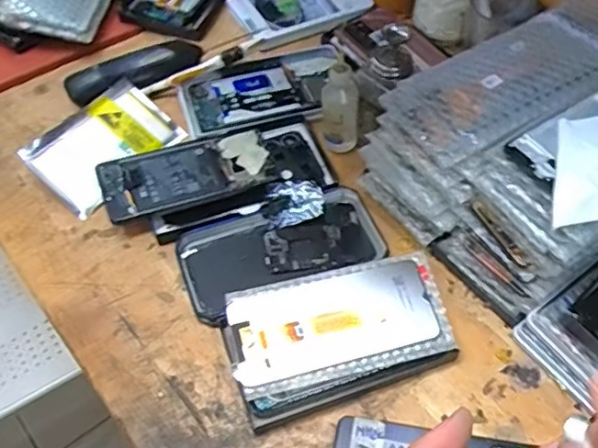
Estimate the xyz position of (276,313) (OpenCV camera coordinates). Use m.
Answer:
(-0.017, 0.071, 0.467)

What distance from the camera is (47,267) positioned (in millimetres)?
530

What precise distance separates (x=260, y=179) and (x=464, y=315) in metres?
0.227

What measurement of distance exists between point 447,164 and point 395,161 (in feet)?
0.218

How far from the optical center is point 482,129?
1.484ft

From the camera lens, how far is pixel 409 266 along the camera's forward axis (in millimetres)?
487

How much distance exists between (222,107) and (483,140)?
290 mm

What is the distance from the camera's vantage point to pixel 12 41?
0.668 m

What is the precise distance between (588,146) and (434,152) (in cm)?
11.3

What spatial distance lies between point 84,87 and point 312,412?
0.402 metres

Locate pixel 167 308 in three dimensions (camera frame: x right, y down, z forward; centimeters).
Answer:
(-10.9, 7.1, 50.3)

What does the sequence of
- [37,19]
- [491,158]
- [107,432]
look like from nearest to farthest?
[491,158] < [37,19] < [107,432]

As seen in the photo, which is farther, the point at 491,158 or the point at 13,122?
the point at 13,122

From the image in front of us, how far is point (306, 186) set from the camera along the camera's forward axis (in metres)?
0.559

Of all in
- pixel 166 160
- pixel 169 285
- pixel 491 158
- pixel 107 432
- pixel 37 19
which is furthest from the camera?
pixel 107 432

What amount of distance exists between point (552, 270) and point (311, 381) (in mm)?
200

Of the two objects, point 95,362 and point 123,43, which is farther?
point 123,43

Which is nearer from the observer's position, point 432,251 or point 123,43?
point 432,251

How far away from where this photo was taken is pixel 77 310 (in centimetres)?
49.9

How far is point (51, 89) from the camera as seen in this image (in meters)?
0.660

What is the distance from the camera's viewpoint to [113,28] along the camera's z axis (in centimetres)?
69.9

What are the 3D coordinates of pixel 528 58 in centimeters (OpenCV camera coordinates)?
(19.6, -14.1, 49.8)

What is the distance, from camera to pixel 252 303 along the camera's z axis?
0.472m
